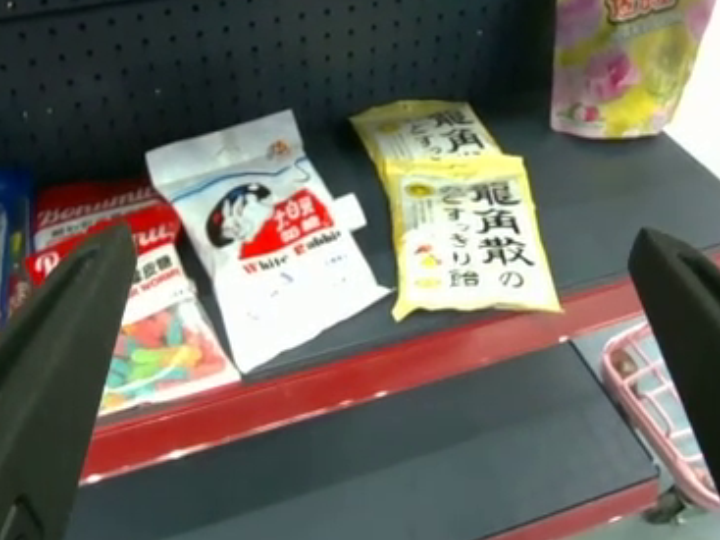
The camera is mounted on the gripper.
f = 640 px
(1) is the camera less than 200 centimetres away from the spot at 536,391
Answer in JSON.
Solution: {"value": true}
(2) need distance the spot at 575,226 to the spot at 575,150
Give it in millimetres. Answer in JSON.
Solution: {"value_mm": 123}
